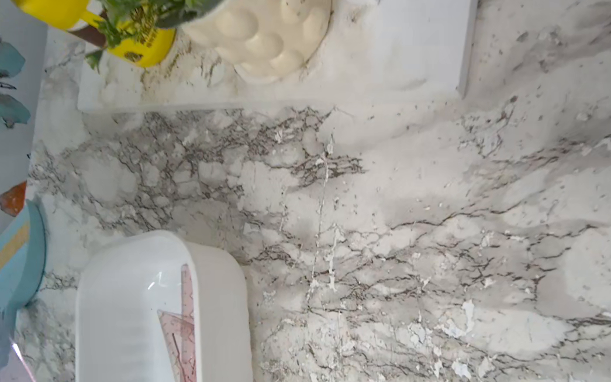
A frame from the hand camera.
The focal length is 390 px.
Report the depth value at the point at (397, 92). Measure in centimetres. 27.1
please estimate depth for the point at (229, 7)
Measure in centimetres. 25.9
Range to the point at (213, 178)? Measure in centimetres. 39.0
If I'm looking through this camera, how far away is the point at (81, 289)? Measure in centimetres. 37.0
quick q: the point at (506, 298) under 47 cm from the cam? yep
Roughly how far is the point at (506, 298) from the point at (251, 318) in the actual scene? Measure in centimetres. 20.6
